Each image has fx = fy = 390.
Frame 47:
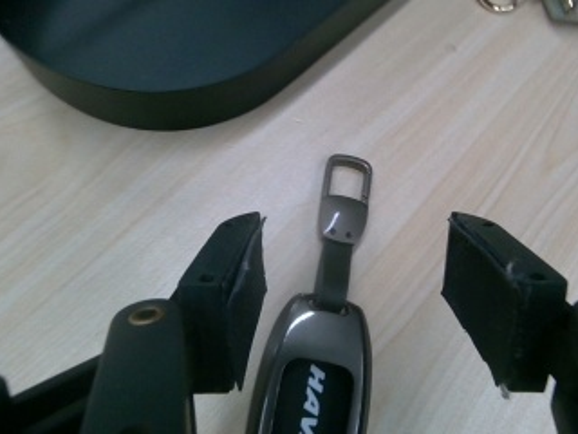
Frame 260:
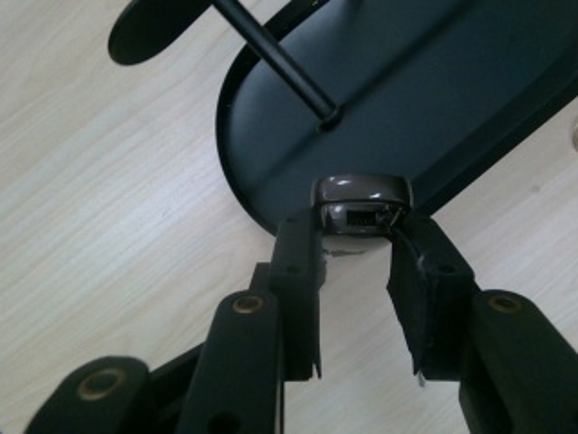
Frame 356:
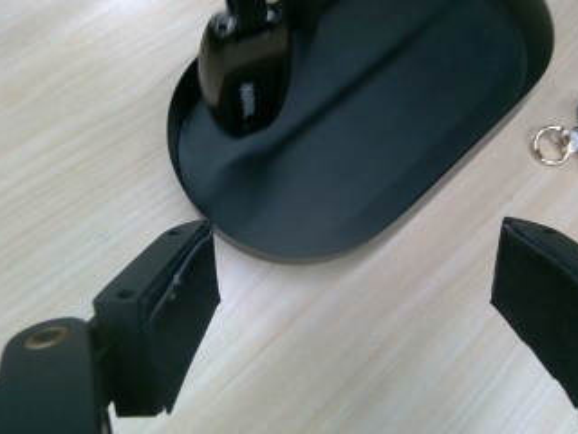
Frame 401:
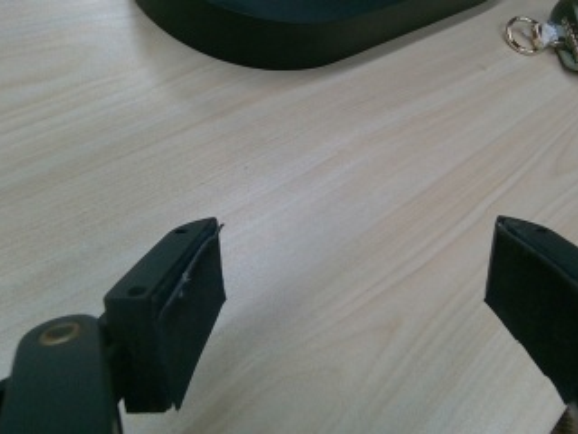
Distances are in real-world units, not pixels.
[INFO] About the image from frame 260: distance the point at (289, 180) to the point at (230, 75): 3 inches.
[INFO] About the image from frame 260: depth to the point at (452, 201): 11 inches.
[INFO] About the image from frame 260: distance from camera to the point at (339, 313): 11 inches.
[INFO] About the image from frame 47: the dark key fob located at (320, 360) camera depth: 5 inches.
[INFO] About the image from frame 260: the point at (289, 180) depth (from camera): 11 inches.
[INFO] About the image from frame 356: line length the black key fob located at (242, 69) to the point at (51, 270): 6 inches.
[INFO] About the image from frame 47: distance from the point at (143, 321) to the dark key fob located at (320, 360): 3 inches.
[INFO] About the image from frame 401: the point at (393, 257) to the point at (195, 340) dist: 4 inches.
